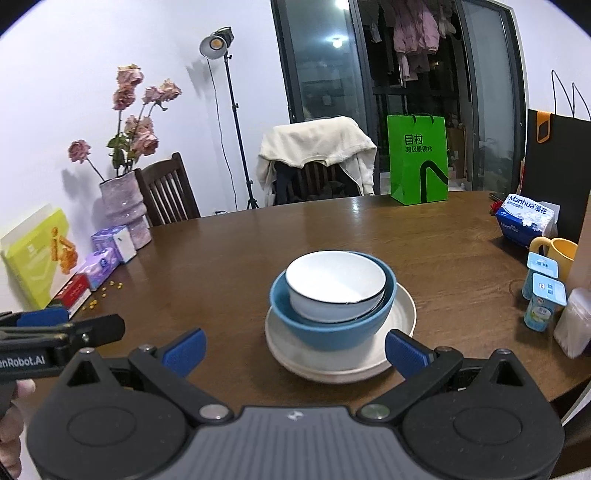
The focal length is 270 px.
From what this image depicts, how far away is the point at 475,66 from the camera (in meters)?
1.551

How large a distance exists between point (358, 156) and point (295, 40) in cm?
121.8

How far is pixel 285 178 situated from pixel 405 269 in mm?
1173

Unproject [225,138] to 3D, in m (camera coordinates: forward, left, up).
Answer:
(1.739, 0.496, 0.896)

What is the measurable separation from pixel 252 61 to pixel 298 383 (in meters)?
2.097

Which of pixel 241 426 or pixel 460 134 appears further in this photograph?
pixel 460 134

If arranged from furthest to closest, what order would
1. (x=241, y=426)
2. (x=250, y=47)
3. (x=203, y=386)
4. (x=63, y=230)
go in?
(x=250, y=47), (x=63, y=230), (x=203, y=386), (x=241, y=426)

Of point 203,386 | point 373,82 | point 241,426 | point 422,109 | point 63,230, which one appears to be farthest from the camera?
point 422,109

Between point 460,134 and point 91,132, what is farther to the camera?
point 460,134

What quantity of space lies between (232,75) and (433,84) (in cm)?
304.1

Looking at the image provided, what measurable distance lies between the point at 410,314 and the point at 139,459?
345 millimetres

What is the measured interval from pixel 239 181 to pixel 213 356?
1737 mm

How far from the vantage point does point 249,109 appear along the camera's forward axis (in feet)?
5.678

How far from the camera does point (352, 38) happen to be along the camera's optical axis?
1587mm

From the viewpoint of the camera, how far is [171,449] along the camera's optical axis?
0.040m

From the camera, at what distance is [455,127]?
3.123m

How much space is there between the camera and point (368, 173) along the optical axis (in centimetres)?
152.7

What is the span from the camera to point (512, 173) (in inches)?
80.70

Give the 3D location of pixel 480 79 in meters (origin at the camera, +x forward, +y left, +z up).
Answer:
(1.615, -1.653, 1.683)

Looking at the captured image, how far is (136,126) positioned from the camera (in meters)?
0.630

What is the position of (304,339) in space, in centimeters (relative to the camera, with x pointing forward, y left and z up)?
(29.3, -0.9, -7.9)

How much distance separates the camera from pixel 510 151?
1962 mm
